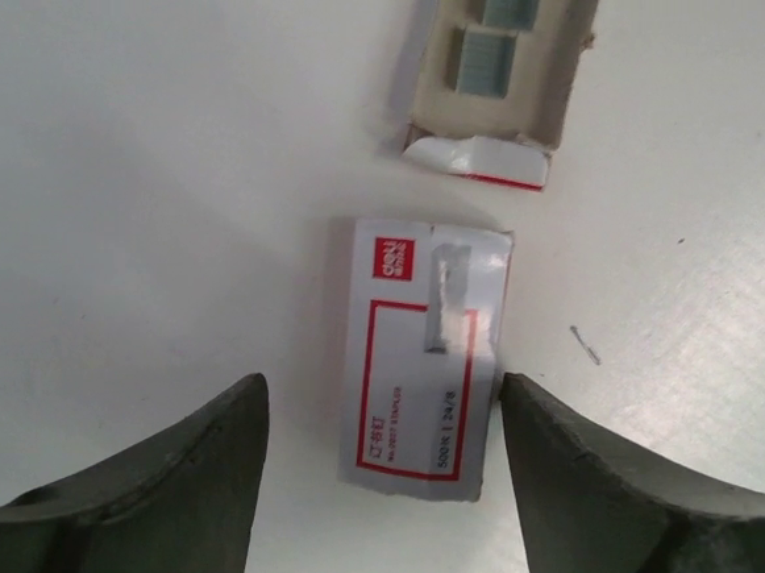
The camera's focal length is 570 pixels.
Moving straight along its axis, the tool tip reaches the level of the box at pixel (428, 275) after 0.5in.
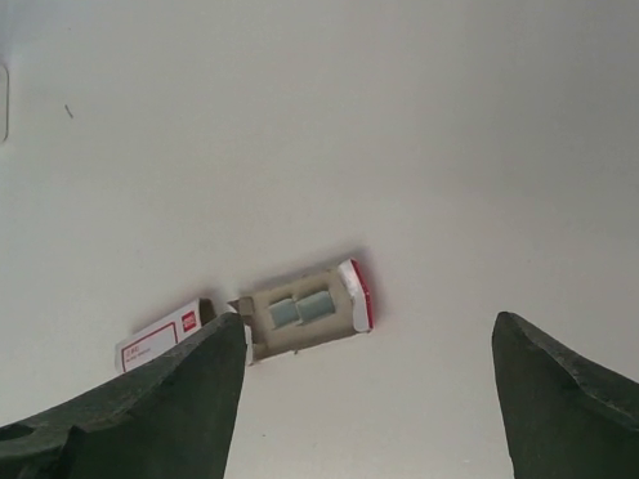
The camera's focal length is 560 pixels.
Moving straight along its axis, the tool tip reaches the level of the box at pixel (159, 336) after 3.3in.
